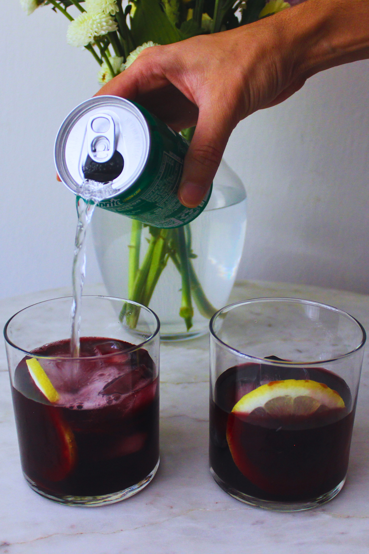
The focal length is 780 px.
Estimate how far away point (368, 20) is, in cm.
51.9
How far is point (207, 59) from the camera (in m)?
0.488
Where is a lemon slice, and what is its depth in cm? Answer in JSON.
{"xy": [289, 399], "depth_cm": 40.6}
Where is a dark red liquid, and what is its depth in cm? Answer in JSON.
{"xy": [89, 419], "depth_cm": 40.8}
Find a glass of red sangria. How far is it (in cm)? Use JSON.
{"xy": [282, 401], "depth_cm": 40.6}
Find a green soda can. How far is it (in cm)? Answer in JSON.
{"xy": [124, 161], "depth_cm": 41.9}
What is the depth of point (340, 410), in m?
0.414
